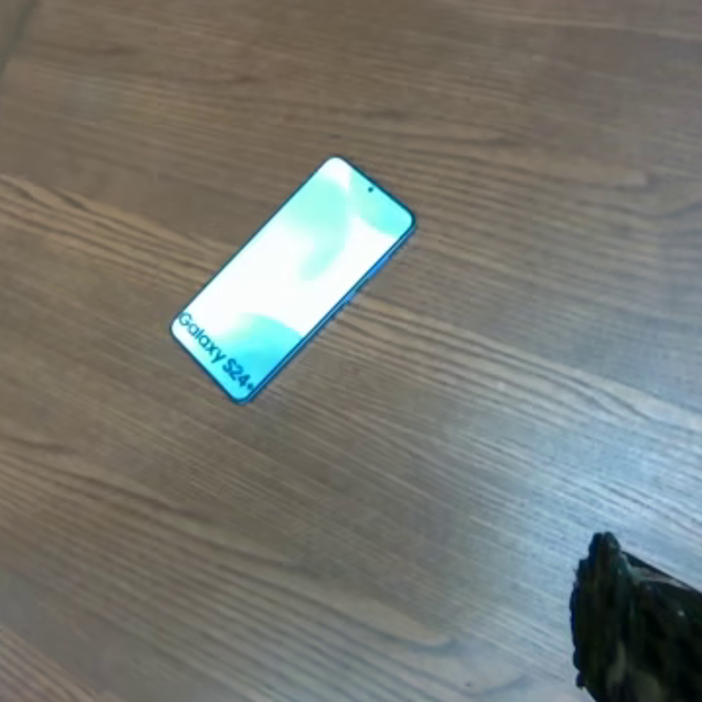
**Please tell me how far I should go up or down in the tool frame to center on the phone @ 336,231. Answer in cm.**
down 3.4 centimetres

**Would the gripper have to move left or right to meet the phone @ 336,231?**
right

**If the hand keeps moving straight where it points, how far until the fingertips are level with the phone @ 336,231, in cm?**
about 31.8 centimetres

